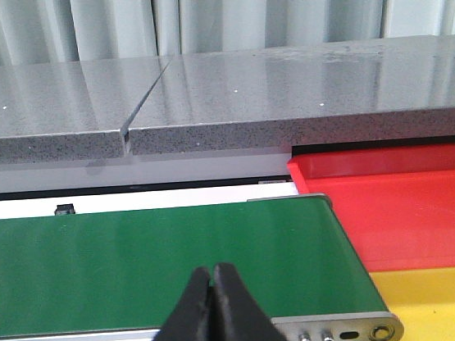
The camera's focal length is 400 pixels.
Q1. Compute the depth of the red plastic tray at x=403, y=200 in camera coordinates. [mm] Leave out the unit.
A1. 493

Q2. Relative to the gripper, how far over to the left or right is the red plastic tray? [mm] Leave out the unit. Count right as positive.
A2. 230

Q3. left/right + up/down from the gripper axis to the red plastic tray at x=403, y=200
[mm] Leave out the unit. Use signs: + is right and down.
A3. [230, 117]

